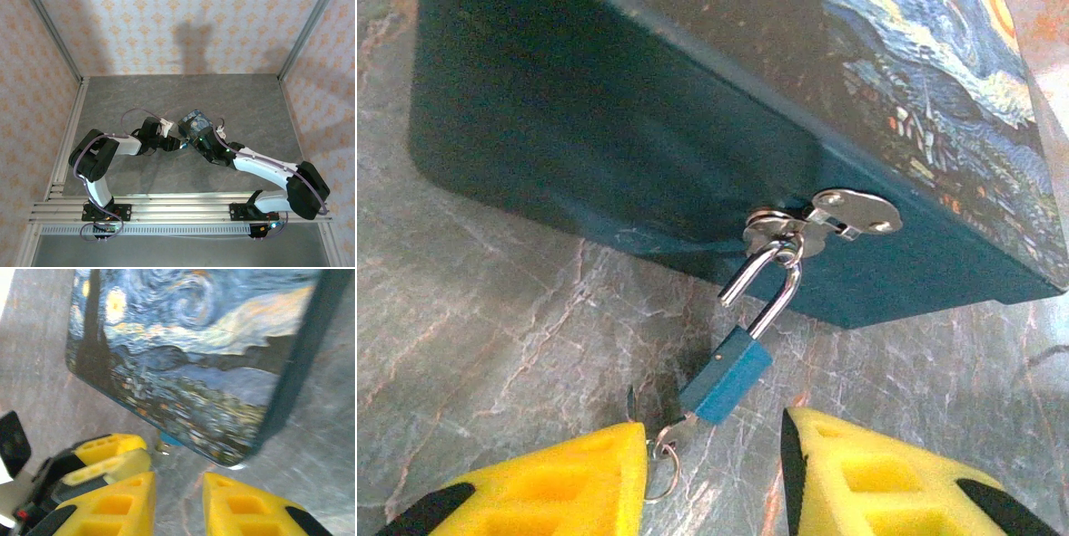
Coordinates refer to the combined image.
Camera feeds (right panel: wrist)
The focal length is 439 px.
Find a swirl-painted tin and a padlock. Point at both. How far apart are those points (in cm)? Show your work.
Swirl-painted tin: at (636, 146), depth ≈ 8.2 cm
Padlock: at (732, 374), depth ≈ 11.1 cm
Offset in the image plane ≈ 5.3 cm
Depth offset = 11.1 - 8.2 = 2.9 cm
Total distance = √(offset in the image plane² + depth offset²) = √(5.3² + 2.9²) = 6.0 cm
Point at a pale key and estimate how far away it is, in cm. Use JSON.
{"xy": [677, 427], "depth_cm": 12.4}
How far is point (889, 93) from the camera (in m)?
0.09
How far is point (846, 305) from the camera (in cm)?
15.0
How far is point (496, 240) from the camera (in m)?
0.11
